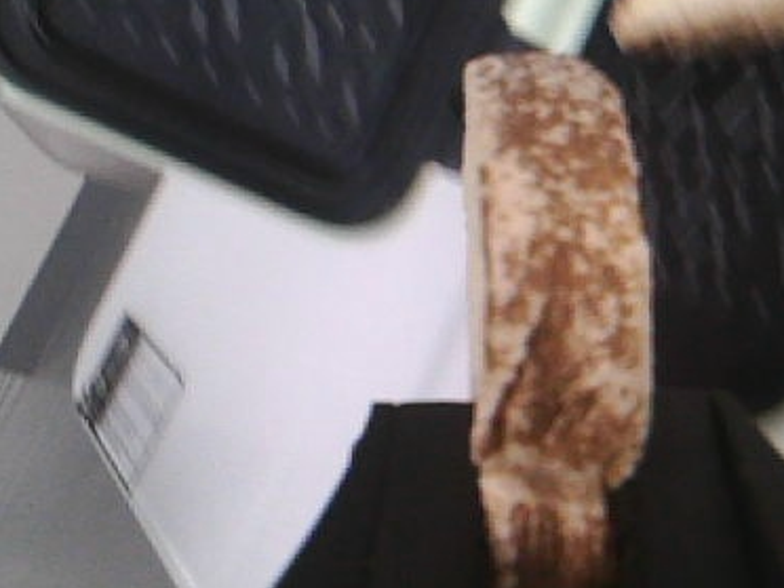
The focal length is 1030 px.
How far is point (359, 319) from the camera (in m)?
0.495
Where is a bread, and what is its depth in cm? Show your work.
Location: (561, 289)
Edge pixels: (477, 389), (650, 384)
Size in pixels = √((650 − 477)² + (389 − 384)²) = 173 px
True size ≈ 1.7 cm
Depth = focal length × true size / size in pixels = 1030 × 1.7 / 173 = 10.1 cm
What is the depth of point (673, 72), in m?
0.321
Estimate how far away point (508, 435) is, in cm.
10.1
